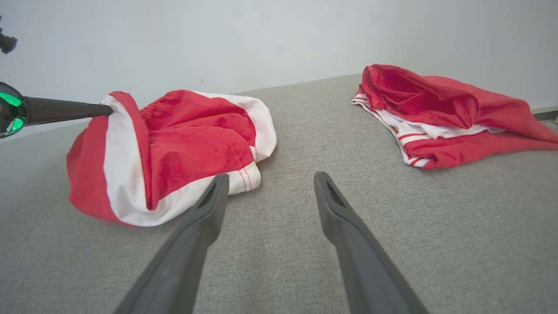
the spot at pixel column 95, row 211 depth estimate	17.6 centimeters.
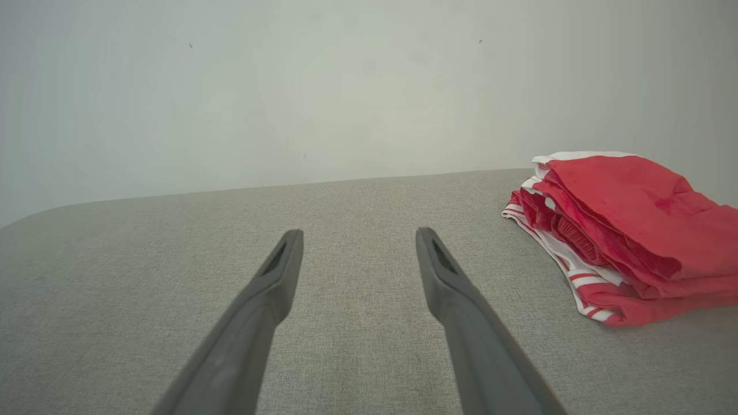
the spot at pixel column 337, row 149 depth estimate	65.4 centimeters.
